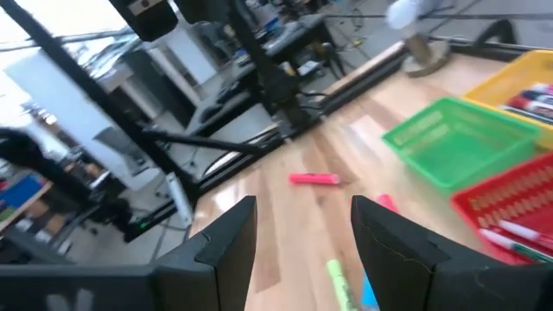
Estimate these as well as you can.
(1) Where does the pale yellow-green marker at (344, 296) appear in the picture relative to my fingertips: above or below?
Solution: Below.
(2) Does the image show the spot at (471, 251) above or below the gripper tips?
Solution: Below.
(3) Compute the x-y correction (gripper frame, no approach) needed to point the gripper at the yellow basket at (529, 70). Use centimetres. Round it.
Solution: 33 centimetres right / 3 centimetres up.
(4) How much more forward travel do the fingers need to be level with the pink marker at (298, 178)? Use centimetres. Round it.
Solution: Approximately 41 centimetres.
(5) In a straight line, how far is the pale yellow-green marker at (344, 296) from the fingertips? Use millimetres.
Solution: Approximately 253 millimetres.
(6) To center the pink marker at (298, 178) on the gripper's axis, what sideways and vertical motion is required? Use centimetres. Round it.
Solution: 3 centimetres right / 18 centimetres down.
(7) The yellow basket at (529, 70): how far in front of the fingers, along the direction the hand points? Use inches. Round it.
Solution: Approximately 12 inches.
